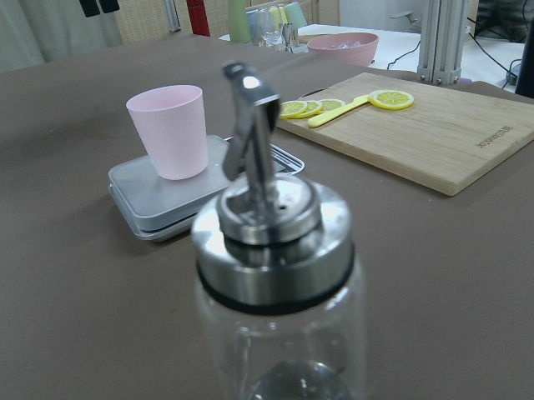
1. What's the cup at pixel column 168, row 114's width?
6.6 cm
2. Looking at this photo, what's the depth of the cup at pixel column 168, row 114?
36.0 cm
